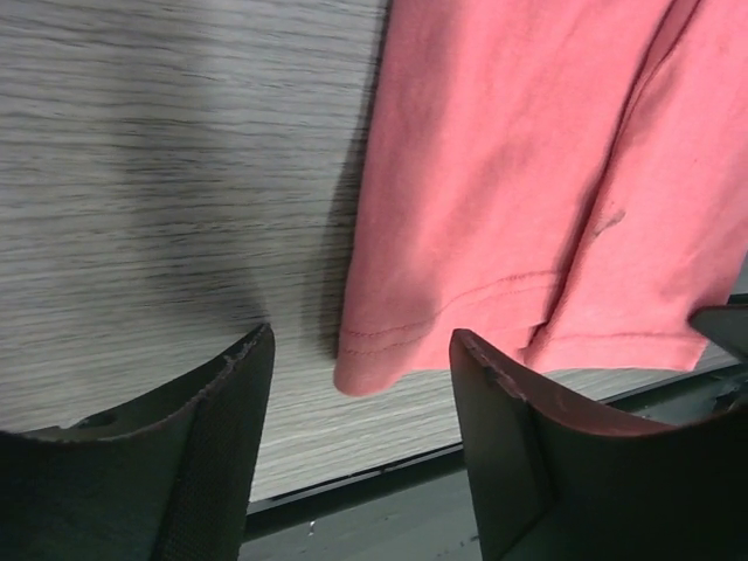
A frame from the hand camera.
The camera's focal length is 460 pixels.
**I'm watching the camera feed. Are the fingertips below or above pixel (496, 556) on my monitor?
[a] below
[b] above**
b

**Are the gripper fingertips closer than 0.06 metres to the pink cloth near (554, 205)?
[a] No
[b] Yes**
a

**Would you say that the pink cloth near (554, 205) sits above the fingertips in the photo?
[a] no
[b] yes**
b

